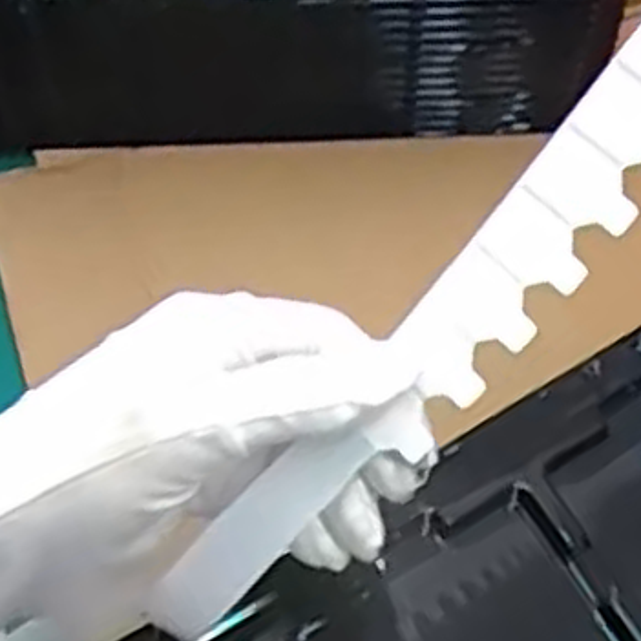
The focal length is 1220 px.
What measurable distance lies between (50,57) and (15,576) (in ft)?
0.926

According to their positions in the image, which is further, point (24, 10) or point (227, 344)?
point (24, 10)

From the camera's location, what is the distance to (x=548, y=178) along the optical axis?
31.9 cm

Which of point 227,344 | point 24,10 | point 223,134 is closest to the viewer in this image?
point 227,344

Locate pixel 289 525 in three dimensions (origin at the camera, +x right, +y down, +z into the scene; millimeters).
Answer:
(-8, 56, 347)

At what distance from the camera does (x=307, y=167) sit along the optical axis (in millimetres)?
607

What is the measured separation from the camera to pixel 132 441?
0.319 metres

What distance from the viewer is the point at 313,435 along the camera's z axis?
333mm

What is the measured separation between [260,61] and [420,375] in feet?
0.874

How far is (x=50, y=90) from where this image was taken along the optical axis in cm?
56.6

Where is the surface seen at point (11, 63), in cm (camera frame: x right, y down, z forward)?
(-14.0, -11.7, 54.7)

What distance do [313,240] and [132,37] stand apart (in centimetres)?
14.8

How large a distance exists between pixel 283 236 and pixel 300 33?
0.123 m

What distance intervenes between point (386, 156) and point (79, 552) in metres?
0.316

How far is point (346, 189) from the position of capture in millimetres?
614

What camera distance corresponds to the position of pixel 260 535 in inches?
13.74

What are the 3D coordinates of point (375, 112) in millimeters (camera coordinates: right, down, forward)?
(27, -101, 582)

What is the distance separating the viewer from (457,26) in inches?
20.96

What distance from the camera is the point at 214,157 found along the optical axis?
1.978 ft

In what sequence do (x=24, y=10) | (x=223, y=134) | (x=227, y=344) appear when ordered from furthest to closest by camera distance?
1. (x=223, y=134)
2. (x=24, y=10)
3. (x=227, y=344)

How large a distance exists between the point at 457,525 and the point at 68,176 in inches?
10.71

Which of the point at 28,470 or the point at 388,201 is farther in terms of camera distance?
the point at 388,201
